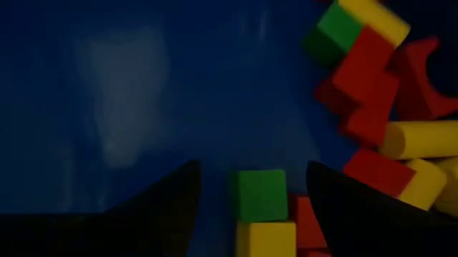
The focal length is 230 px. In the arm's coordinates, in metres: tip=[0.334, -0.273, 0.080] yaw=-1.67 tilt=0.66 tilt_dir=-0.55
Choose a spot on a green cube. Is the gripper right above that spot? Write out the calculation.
Green cube: at (262, 194)
Where the gripper would land: (237, 170)
Error right in the image ≈ 0.011 m
Error up in the image ≈ -0.013 m
Image right, in the arm's axes = (cos(yaw), sin(yaw)) = (cos(-1.67), sin(-1.67)) = (-0.099, -0.995)
Image up, in the arm's axes = (-sin(yaw), cos(yaw)) = (0.995, -0.099)
Move = error right × image right + error up × image up = 0.011 × (-0.099, -0.995) + (-0.013) × (0.995, -0.099) = (-0.014, -0.010) m
Target = tip + move = (0.334, -0.273) + (-0.014, -0.010) = (0.320, -0.283) m
Distance to move = √((-0.014)² + (-0.010)²) = 0.017 m
Lined up (within 0.02 m)? 0.017 < 0.02, so yes
